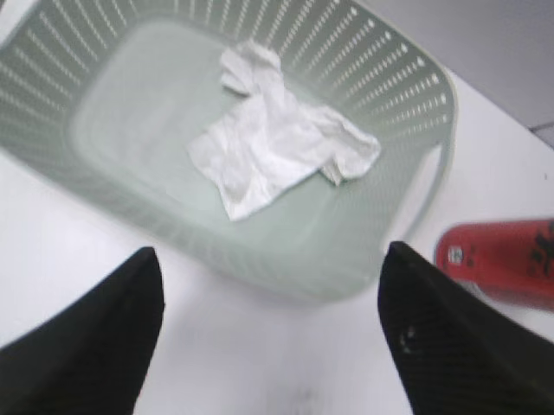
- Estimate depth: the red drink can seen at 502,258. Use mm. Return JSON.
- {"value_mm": 238}
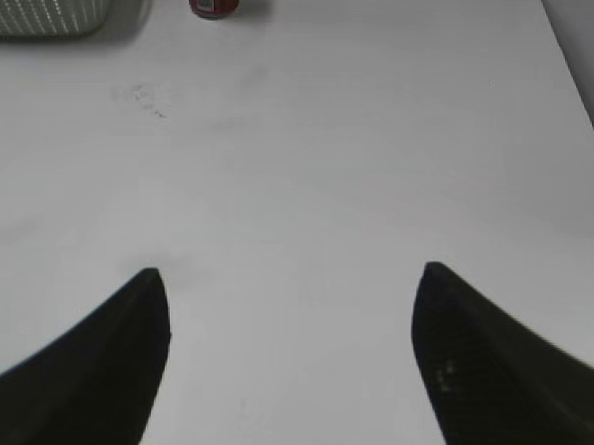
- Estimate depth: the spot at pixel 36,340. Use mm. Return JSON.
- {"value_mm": 322}
